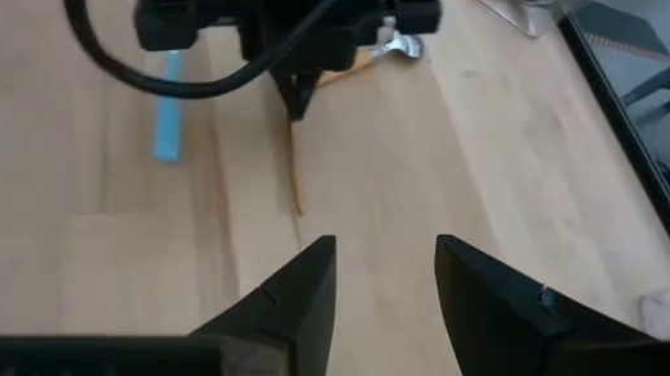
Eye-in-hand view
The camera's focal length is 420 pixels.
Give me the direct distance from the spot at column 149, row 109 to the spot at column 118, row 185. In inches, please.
about 2.3 in
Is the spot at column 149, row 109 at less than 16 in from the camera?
yes
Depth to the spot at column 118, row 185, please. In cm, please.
about 25.4 cm
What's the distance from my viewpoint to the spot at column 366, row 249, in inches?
about 12.2 in
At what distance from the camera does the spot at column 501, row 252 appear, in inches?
about 14.5 in
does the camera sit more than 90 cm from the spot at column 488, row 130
no
